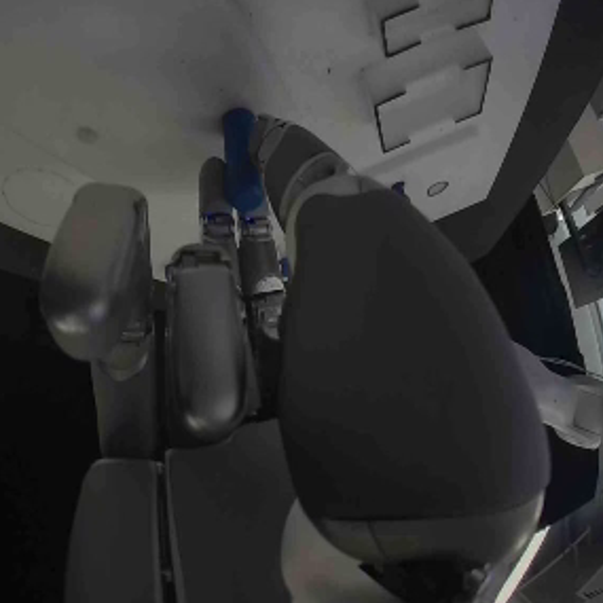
Estimate the camera's range to pixel x=527, y=212. (in millimeters)
Answer:
1251
Estimate the camera's range to pixel x=180, y=100. (in millimeters)
Answer:
102
Estimate the camera's range to pixel x=299, y=111. (in millimeters)
Answer:
140
Estimate the camera's range to pixel x=439, y=195. (in millimeters)
Answer:
262
Estimate the camera's range to pixel x=379, y=159. (in millimeters)
Answer:
196
